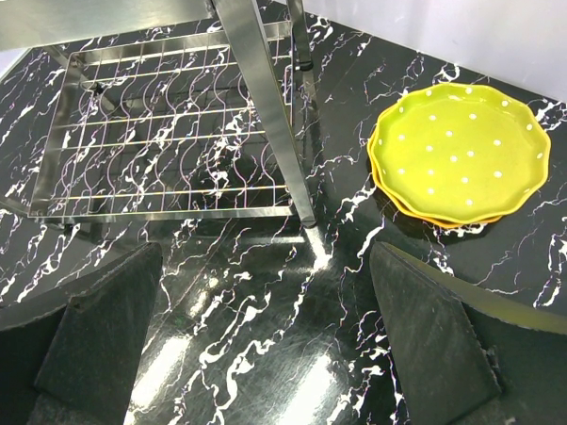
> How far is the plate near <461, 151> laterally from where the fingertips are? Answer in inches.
Right by 9.4 inches.
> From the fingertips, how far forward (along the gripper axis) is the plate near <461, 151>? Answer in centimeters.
~25.6 centimeters.
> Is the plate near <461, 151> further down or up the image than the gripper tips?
Up.
